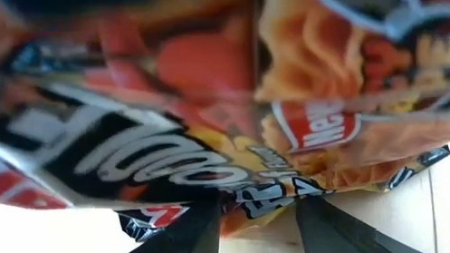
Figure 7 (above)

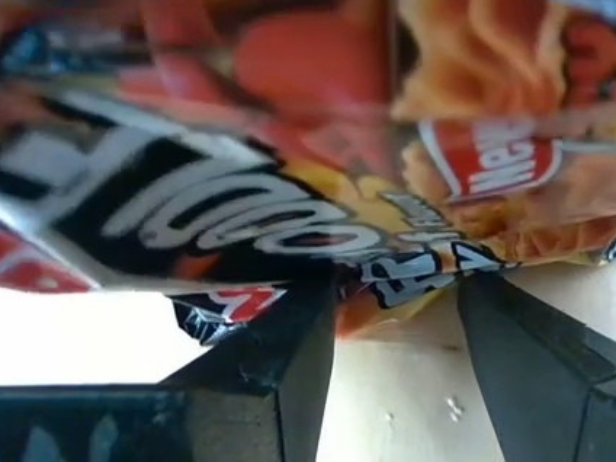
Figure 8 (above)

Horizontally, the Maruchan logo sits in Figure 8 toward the right.
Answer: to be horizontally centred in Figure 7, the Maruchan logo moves left.
